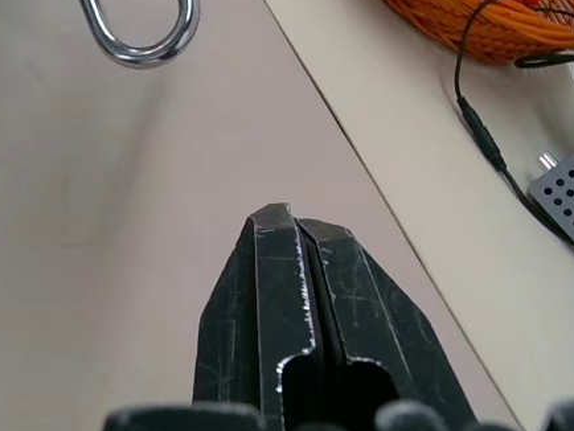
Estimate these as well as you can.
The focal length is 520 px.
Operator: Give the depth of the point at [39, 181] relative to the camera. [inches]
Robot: It's roughly 8.5 inches from the lens.
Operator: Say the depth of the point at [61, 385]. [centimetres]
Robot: It's 17.9 centimetres away.
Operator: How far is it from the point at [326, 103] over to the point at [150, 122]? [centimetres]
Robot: Best guess: 12.7 centimetres.
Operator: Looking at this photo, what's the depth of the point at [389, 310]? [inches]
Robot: Close to 2.7 inches.
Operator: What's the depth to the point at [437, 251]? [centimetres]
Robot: I'd say 31.1 centimetres.
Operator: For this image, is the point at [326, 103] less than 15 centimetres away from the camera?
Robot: no
